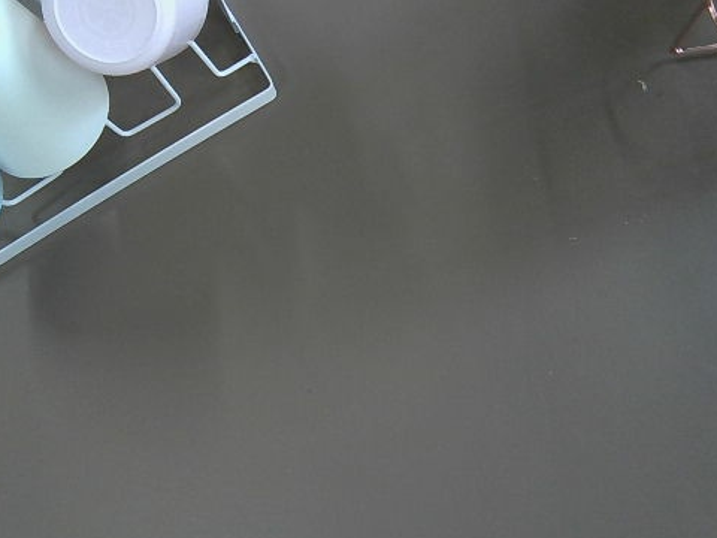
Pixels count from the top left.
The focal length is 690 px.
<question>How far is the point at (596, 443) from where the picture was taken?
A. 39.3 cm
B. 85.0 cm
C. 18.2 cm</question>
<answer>A</answer>
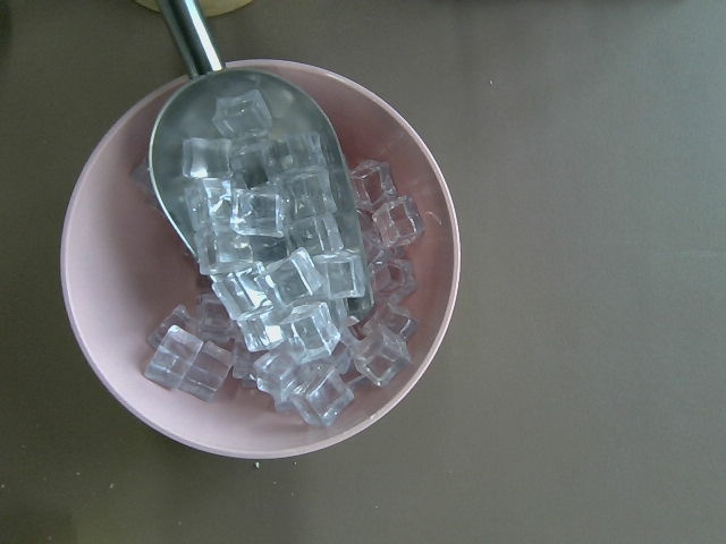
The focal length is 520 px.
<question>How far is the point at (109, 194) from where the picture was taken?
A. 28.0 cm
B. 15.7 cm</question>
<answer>A</answer>
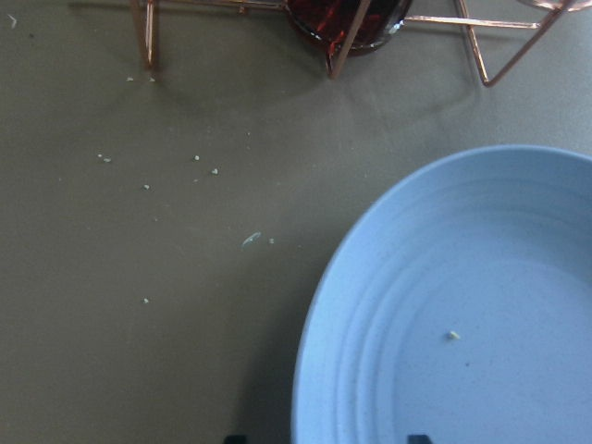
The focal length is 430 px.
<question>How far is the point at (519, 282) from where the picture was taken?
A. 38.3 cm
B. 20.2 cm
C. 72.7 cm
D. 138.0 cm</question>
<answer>B</answer>
